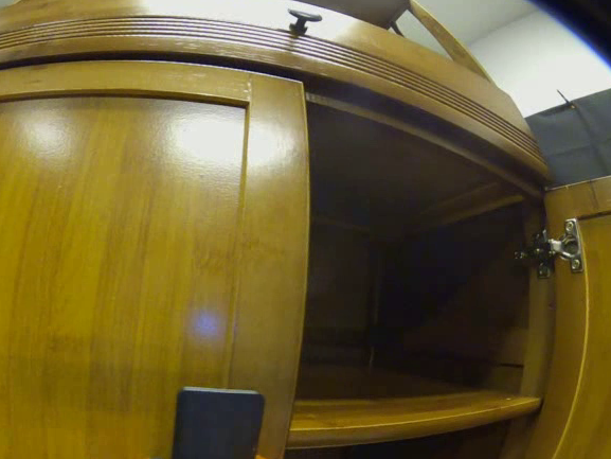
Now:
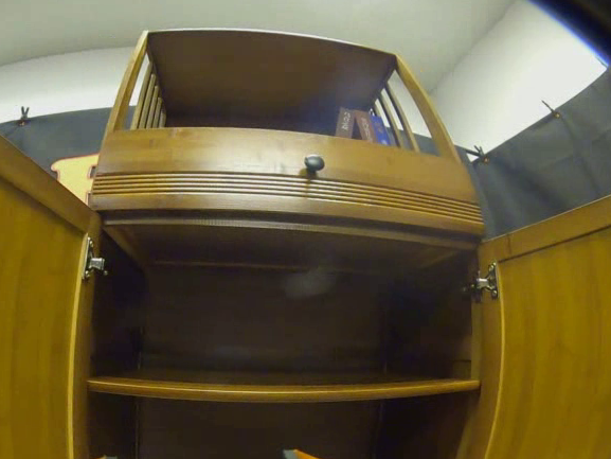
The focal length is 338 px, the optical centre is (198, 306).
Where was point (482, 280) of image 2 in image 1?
[554, 242]
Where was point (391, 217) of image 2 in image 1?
[434, 111]
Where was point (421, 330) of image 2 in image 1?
[435, 313]
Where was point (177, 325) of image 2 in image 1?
hidden
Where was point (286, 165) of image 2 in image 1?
[256, 16]
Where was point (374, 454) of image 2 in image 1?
out of view
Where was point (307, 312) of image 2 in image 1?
hidden
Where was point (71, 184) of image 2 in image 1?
hidden
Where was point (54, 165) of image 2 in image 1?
out of view
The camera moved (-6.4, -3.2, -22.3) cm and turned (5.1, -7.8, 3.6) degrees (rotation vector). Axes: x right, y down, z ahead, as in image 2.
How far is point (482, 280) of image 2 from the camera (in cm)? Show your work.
In image 1: (554, 242)
Lens distortion: too large to triangulate
Depth by eye ≈ 35.0 cm
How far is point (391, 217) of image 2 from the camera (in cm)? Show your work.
In image 1: (434, 111)
Lens distortion: too large to triangulate
Depth by eye ≈ 38.0 cm
